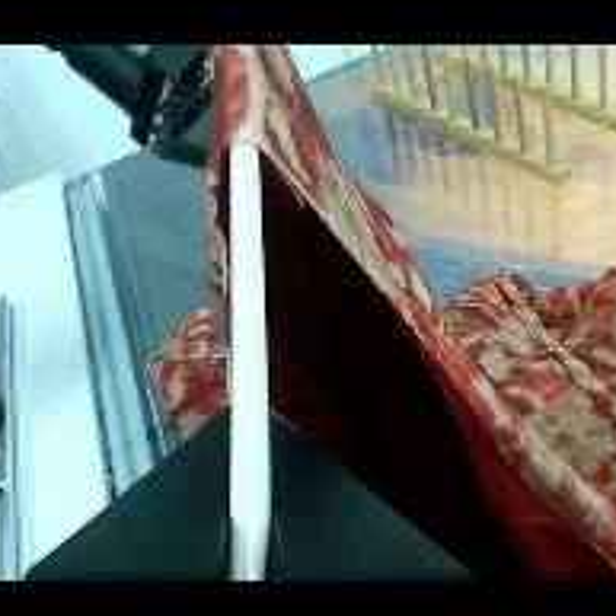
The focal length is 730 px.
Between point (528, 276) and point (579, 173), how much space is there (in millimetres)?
158

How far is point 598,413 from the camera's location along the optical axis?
0.467 metres

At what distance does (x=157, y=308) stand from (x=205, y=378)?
0.175m

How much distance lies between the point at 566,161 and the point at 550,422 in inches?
15.77

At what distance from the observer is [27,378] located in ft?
2.370

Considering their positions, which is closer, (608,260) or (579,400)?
(579,400)

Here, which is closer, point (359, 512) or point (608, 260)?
point (359, 512)

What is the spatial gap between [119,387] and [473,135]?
493 millimetres

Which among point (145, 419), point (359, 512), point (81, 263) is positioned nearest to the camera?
point (359, 512)

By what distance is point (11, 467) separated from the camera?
621mm

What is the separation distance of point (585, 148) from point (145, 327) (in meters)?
0.492

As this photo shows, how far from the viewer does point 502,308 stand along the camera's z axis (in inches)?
22.12

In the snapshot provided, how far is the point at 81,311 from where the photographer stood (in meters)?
0.800

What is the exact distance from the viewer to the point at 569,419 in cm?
46.7

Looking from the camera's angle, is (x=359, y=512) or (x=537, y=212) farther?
(x=537, y=212)

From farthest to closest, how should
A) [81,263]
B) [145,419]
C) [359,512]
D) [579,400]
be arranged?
1. [81,263]
2. [145,419]
3. [579,400]
4. [359,512]

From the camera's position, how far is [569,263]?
0.673 m

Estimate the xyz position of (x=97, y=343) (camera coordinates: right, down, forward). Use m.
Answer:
(-0.223, 0.037, 0.762)

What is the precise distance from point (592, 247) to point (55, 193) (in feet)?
2.350

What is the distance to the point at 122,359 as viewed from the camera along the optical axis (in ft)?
2.401

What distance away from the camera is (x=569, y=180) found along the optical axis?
2.500ft

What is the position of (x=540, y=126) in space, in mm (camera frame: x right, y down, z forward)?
(253, -198, 844)

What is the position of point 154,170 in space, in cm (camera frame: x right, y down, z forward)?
(-21.9, -19.6, 104.4)
